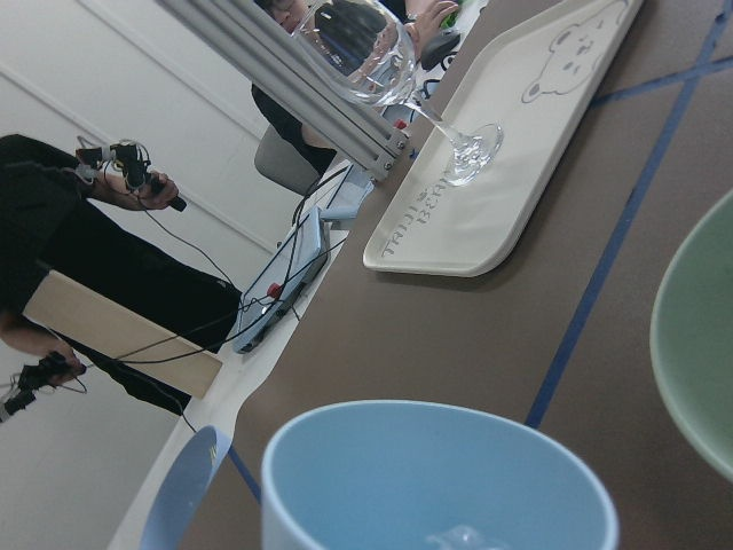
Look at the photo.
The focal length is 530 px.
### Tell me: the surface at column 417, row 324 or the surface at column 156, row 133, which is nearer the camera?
The surface at column 417, row 324

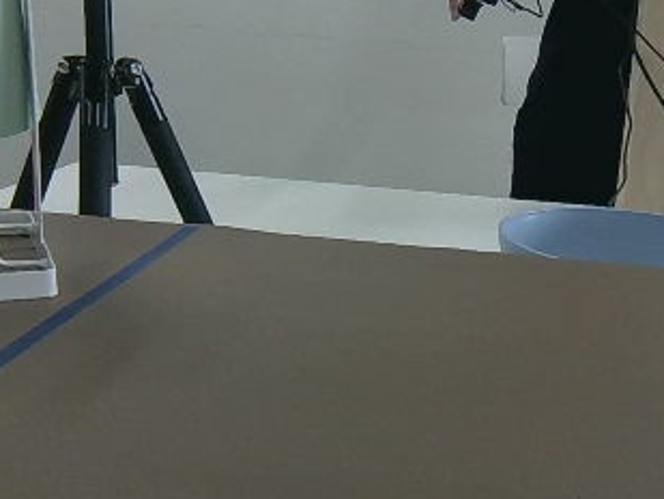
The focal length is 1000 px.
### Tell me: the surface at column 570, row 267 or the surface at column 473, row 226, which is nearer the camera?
The surface at column 570, row 267

